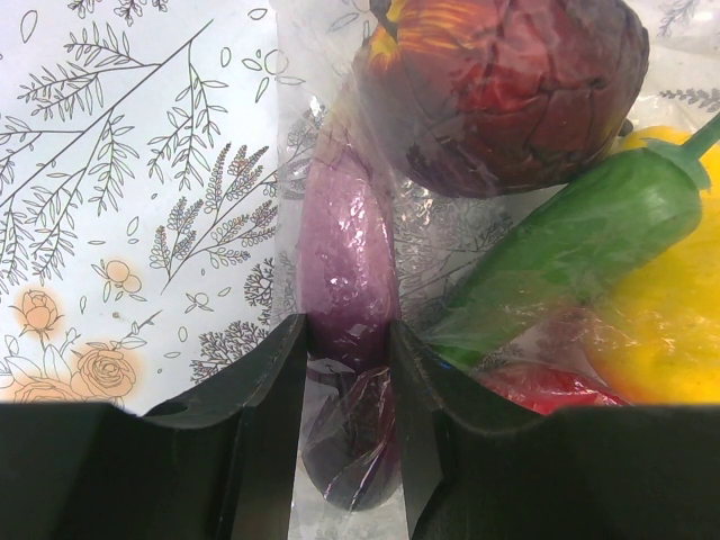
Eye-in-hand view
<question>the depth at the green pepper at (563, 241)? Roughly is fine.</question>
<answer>Its depth is about 0.11 metres.</answer>
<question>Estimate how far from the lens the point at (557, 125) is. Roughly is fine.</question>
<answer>Depth: 0.10 metres.</answer>
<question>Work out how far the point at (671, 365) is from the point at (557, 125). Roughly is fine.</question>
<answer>About 0.07 metres apart.</answer>
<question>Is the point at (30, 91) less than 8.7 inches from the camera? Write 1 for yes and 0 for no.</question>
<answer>1</answer>
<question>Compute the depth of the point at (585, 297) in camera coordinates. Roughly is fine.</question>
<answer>0.12 metres from the camera.</answer>
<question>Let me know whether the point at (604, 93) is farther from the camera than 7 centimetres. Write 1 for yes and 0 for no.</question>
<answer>1</answer>
